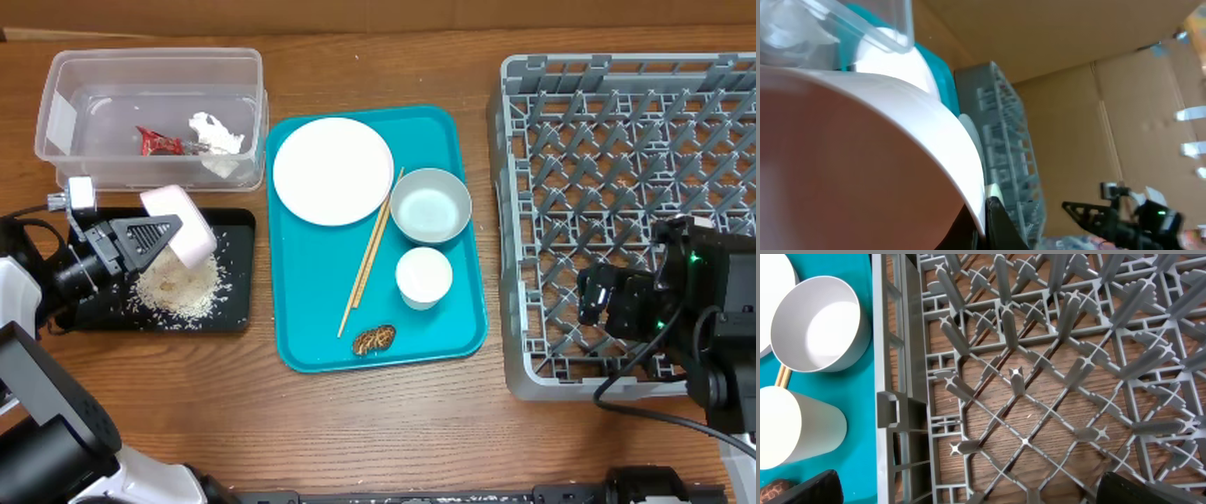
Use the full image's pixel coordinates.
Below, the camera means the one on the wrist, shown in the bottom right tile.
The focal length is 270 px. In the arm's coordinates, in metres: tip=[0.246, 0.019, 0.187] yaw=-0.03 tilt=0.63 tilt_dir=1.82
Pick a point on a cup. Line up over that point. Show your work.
Cup: at (781, 430)
Spot straight below the gripper: (1004, 453)
Gap right in the picture: about -0.203 m
Gap up in the picture: about 0.020 m
Picture right, in the arm's axes = (cos(yaw), sin(yaw)) = (cos(-0.03), sin(-0.03)) = (1.000, -0.030)
Picture up, in the arm's axes = (-sin(yaw), cos(yaw)) = (0.030, 1.000)
Move = gap right * picture right + gap up * picture up = -0.203 * (1.000, -0.030) + 0.020 * (0.030, 1.000) = (-0.202, 0.026) m
Goal = tip + move = (0.246, 0.019) + (-0.202, 0.026) = (0.044, 0.045) m
Distance to move = sqrt((-0.202)^2 + 0.026^2) = 0.204 m
Already lined up (within 0.02 m)? 0.204 >= 0.02, so no
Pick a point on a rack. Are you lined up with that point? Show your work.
Rack: at (1037, 388)
Spot straight below the gripper: (1004, 453)
Gap right in the picture: about 0.035 m
Gap up in the picture: about 0.066 m
Picture right, in the arm's axes = (cos(yaw), sin(yaw)) = (cos(-0.03), sin(-0.03)) = (1.000, -0.030)
Picture up, in the arm's axes = (-sin(yaw), cos(yaw)) = (0.030, 1.000)
Move = gap right * picture right + gap up * picture up = 0.035 * (1.000, -0.030) + 0.066 * (0.030, 1.000) = (0.037, 0.065) m
Goal = tip + move = (0.246, 0.019) + (0.037, 0.065) = (0.283, 0.084) m
Distance to move = sqrt(0.037^2 + 0.065^2) = 0.075 m
Lined up (within 0.02 m)? 0.075 >= 0.02, so no
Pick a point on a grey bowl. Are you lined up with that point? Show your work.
Grey bowl: at (818, 322)
Spot straight below the gripper: (1004, 453)
Gap right in the picture: about -0.243 m
Gap up in the picture: about 0.162 m
Picture right, in the arm's axes = (cos(yaw), sin(yaw)) = (cos(-0.03), sin(-0.03)) = (1.000, -0.030)
Picture up, in the arm's axes = (-sin(yaw), cos(yaw)) = (0.030, 1.000)
Move = gap right * picture right + gap up * picture up = -0.243 * (1.000, -0.030) + 0.162 * (0.030, 1.000) = (-0.238, 0.169) m
Goal = tip + move = (0.246, 0.019) + (-0.238, 0.169) = (0.008, 0.188) m
Distance to move = sqrt((-0.238)^2 + 0.169^2) = 0.292 m
Lined up (within 0.02 m)? 0.292 >= 0.02, so no
